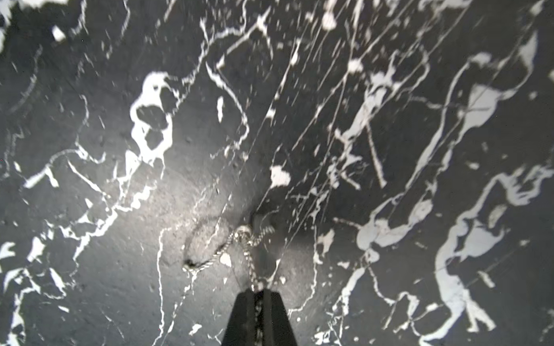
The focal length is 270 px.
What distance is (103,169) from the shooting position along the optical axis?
138 mm

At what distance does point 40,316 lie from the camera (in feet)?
0.505

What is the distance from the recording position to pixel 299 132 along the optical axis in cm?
13.3

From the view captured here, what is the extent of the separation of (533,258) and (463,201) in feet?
0.144

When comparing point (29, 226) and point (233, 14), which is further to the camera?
point (29, 226)

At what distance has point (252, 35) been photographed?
0.125 m

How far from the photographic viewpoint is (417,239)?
142mm

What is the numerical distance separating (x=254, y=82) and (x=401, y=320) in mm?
138

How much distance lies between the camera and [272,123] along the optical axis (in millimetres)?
133

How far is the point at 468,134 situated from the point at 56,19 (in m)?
0.212

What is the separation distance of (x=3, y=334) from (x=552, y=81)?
319 mm

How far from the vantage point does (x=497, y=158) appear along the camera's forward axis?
0.441ft

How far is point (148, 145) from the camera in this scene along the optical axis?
13.5cm

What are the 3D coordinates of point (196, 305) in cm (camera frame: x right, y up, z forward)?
(-4.5, -6.7, 15.0)

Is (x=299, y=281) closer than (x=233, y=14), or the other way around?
(x=233, y=14)

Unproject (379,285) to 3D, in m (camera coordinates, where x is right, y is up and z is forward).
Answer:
(0.052, -0.054, 0.147)

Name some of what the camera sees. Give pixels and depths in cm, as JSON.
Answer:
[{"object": "watch", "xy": [241, 238], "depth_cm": 14.3}]
